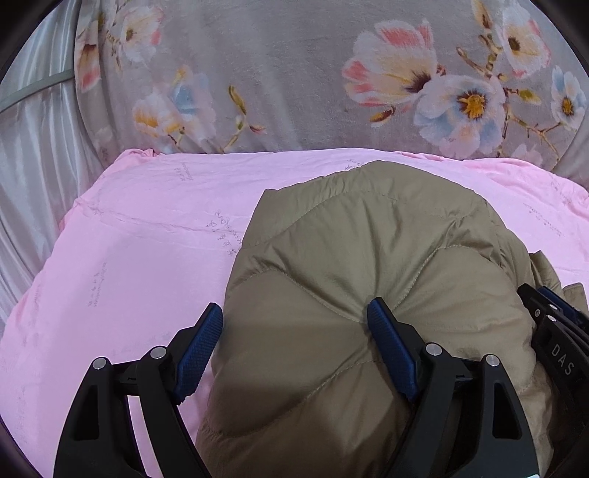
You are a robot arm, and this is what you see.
Query: What depth does the camera see the surface at 292,57 at? Tell me briefly.
Result: 0.29 metres from the camera.
Query: For this photo, is the surface at 338,398 or the surface at 386,78 closer to the camera? Answer in a sentence.
Result: It's the surface at 338,398.
Query: Is the surface at 377,65 more in the foreground than the surface at 405,120? (Y/N)
Result: Y
Query: What depth would a depth sensor at the camera report for the surface at 470,122? Answer in a sentence.
Result: The surface at 470,122 sits about 0.30 metres away.
